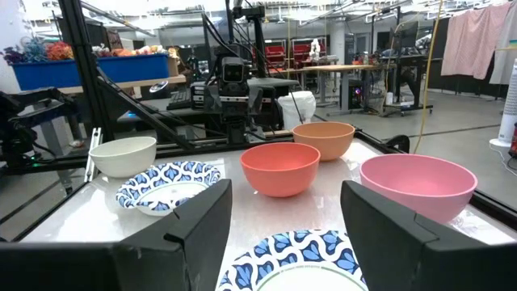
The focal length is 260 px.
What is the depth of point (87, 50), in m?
0.67
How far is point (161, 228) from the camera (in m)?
0.07
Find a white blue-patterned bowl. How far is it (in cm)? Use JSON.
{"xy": [171, 182], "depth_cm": 52.1}
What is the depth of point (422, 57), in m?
4.23
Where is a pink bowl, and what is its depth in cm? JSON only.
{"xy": [422, 181], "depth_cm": 44.6}
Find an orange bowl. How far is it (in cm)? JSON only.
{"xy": [279, 164], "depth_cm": 59.8}
